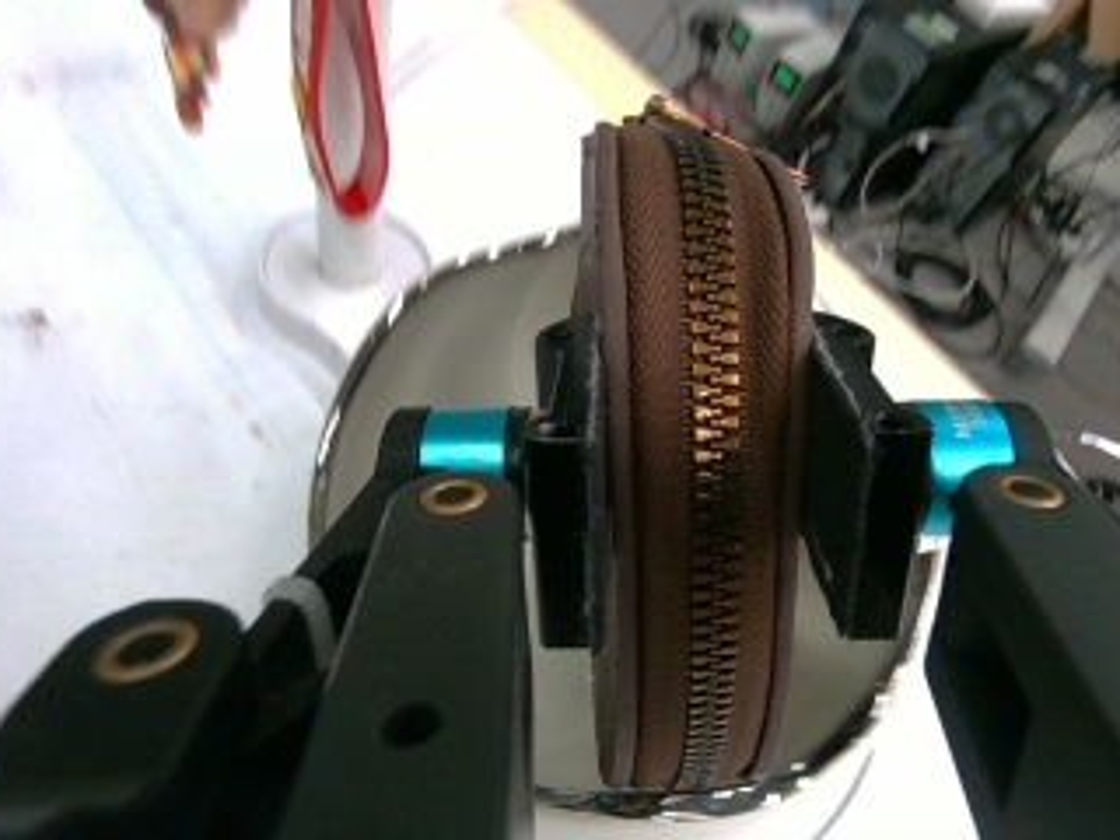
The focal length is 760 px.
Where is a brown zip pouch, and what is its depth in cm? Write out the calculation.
Pixel: (694, 236)
Edge pixels: (693, 127), (693, 789)
Apparent size = 789 - 127 = 662 px
Physical size: about 9.4 cm
Depth = focal length * physical size / apparent size = 760 * 9.4 / 662 = 10.8 cm
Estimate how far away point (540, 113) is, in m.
0.358
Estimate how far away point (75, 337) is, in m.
0.228
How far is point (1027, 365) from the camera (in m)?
1.369
